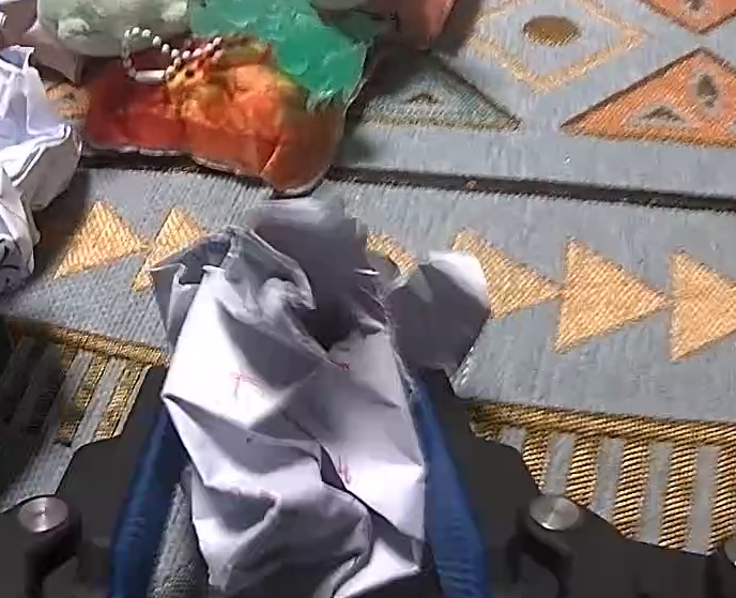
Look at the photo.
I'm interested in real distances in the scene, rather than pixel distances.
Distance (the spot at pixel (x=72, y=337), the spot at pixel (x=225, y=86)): 82 millimetres
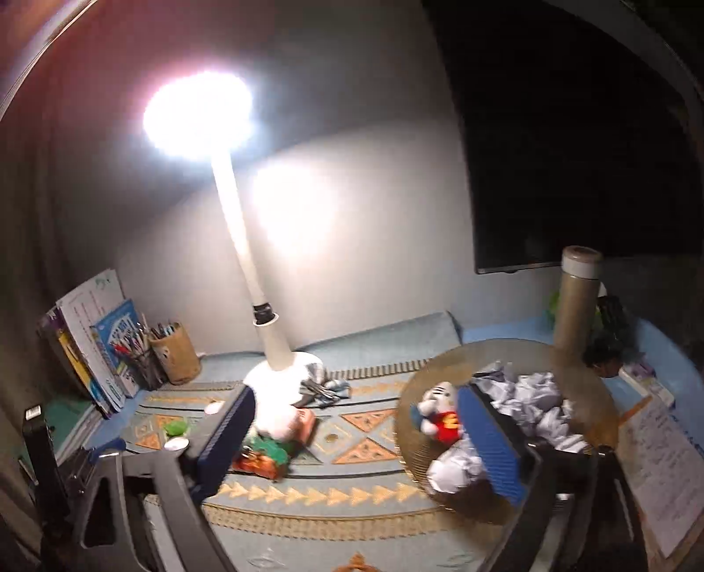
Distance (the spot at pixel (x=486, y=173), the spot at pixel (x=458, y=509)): 399 millimetres
